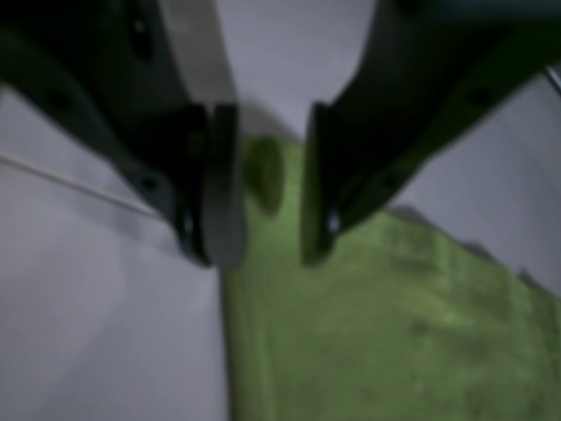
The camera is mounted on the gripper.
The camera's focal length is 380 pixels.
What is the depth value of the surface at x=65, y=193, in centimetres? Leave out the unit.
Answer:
9.6
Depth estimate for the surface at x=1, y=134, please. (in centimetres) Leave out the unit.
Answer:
9.1
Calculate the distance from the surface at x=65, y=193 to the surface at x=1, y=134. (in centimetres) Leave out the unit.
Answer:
1.9
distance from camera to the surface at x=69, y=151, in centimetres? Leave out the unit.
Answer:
10.0
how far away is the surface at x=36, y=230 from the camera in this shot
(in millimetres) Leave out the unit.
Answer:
89
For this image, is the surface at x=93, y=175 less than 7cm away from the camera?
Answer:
No
